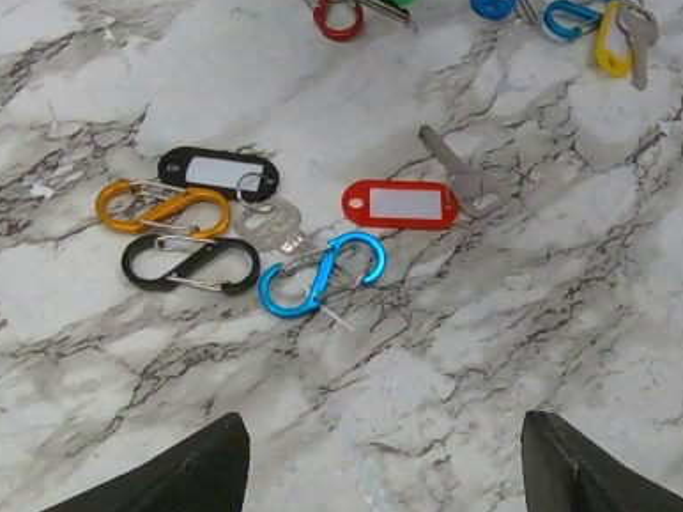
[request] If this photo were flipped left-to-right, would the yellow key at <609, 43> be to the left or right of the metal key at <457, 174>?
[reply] left
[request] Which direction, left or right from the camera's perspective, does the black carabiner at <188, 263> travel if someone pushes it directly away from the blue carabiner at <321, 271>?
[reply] left
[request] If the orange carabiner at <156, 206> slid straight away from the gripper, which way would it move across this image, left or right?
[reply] left
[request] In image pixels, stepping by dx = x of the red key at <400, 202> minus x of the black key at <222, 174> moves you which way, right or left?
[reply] right
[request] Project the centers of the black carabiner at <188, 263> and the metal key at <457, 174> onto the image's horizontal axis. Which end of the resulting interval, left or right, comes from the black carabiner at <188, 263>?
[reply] left
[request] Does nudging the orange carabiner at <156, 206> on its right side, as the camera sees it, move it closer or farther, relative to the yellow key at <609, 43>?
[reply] farther
